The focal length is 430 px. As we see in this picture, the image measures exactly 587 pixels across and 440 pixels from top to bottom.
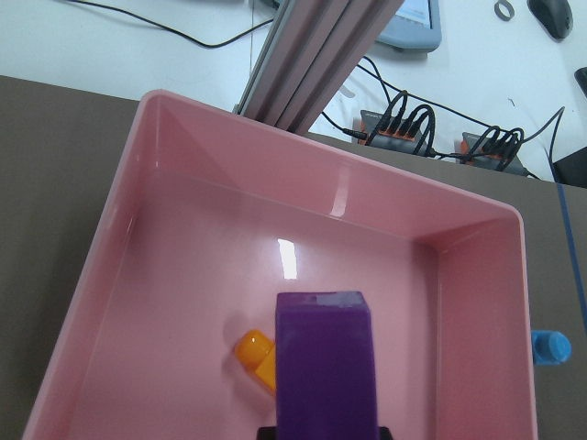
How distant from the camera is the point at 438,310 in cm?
42.7

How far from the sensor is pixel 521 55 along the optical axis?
2.617ft

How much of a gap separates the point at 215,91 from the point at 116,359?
14.06 inches

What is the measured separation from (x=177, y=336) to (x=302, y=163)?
0.553 feet

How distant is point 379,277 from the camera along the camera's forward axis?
0.416 m

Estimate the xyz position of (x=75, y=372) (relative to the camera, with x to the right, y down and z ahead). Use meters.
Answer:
(-0.138, 0.095, 0.270)

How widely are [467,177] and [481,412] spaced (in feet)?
0.869

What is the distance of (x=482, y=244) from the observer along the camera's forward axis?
39.8 cm

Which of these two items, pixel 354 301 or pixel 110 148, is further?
pixel 110 148

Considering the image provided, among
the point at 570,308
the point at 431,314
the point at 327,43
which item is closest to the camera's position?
the point at 327,43

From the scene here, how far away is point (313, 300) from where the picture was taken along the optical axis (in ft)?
0.490

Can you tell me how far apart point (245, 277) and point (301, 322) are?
231 millimetres

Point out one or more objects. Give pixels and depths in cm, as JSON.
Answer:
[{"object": "aluminium post", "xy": [303, 63], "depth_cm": 29.9}]

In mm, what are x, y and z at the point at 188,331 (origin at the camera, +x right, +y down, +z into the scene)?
(-84, 87, 339)

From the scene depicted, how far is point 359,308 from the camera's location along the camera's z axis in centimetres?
14.3

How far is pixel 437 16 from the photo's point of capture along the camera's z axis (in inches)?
27.28

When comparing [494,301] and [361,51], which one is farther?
[494,301]

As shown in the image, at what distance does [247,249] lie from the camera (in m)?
0.378
